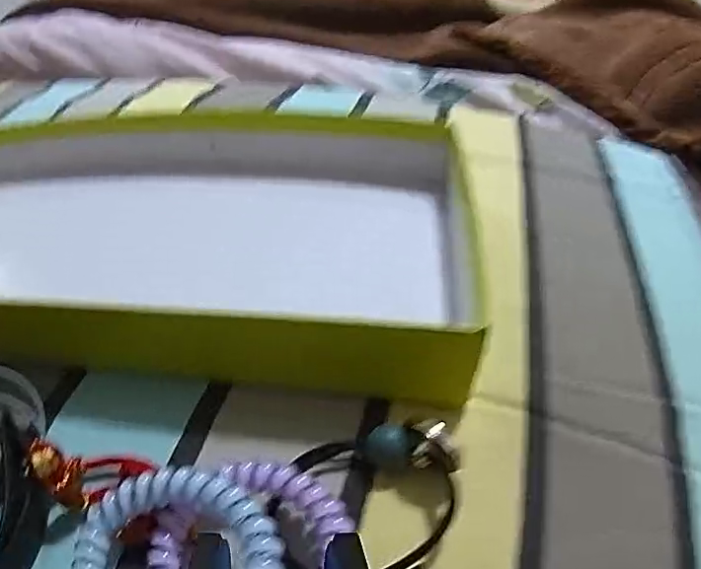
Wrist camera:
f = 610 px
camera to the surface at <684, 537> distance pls 15.1 cm
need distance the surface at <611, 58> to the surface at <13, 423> 64.9 cm
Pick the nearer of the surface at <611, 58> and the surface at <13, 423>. the surface at <13, 423>
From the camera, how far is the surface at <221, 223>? 26.5 cm
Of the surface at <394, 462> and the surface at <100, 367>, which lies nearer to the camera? the surface at <394, 462>
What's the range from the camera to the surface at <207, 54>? 60.5 cm
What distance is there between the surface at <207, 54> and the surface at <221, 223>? 41.5 cm
